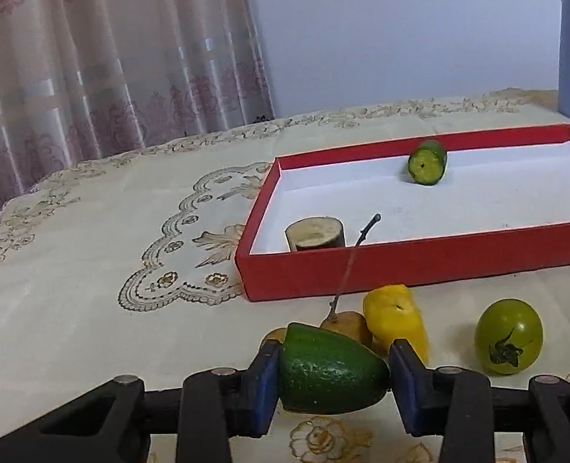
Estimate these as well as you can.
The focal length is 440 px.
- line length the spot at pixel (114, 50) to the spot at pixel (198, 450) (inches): 43.1
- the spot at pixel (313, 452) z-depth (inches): 6.7
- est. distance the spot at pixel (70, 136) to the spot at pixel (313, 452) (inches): 37.4
